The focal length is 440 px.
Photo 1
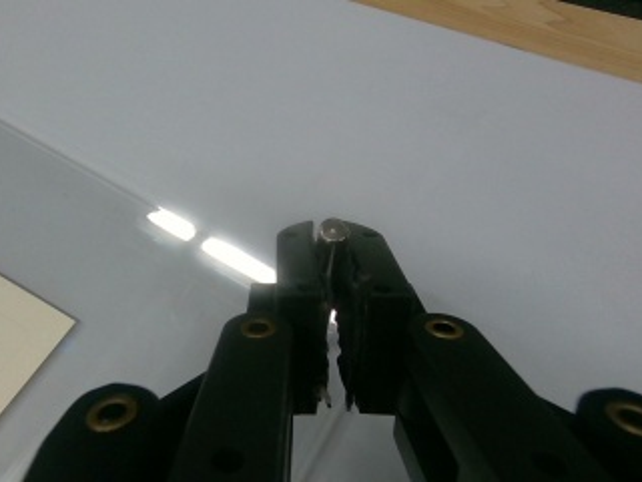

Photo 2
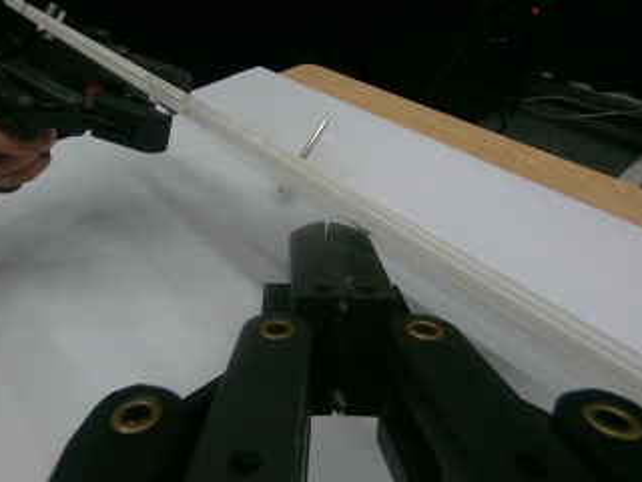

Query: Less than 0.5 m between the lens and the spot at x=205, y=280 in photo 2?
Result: yes
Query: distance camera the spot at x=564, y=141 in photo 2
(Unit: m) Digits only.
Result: 1.661
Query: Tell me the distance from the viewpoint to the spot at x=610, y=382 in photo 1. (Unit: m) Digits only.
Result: 0.143
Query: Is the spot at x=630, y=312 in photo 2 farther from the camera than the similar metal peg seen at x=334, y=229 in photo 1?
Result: yes
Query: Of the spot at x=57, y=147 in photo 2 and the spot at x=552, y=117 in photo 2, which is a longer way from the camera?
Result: spot at x=552, y=117 in photo 2
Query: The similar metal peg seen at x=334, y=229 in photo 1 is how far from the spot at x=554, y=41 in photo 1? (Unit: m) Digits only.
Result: 0.239
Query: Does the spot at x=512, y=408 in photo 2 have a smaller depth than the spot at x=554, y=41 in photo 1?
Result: yes
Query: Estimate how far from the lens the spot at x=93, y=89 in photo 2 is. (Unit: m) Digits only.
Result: 0.219
